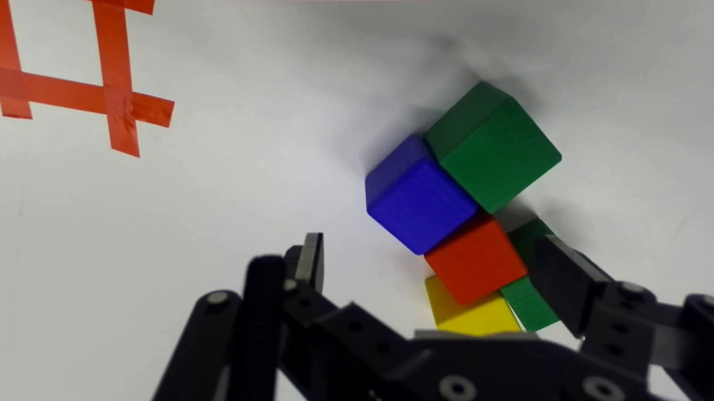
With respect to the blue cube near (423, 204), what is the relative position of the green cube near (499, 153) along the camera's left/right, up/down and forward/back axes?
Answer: 39 mm right / 28 mm up / 14 mm back
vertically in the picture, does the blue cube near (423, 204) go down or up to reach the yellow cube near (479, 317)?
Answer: Down
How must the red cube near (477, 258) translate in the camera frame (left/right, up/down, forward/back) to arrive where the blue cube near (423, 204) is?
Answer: 37 mm left / 35 mm up / 16 mm back
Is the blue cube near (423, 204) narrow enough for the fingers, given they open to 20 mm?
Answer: No
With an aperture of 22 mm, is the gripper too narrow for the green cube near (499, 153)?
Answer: Yes
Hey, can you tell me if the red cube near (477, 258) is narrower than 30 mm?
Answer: No
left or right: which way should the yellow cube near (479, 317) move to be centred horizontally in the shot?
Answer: Left
